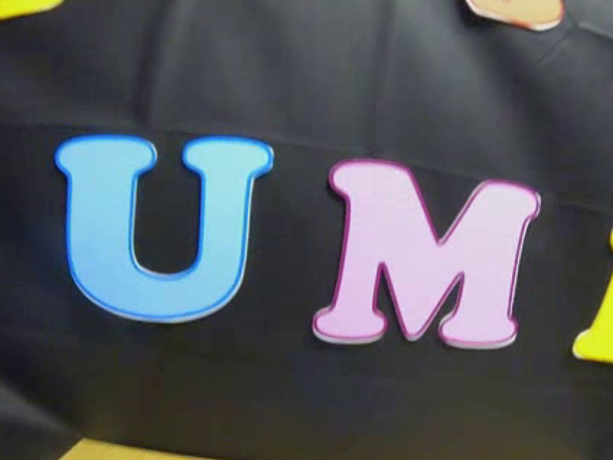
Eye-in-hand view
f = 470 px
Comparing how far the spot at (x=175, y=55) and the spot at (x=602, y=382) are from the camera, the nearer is the spot at (x=175, y=55).
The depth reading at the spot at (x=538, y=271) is 28.6 inches.
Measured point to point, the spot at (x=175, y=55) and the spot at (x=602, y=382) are 40.7 inches apart.
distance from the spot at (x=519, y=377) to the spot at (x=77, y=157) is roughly 33.7 inches
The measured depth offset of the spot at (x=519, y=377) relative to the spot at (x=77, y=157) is 4.4 inches.
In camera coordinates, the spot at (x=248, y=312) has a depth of 27.3 inches.
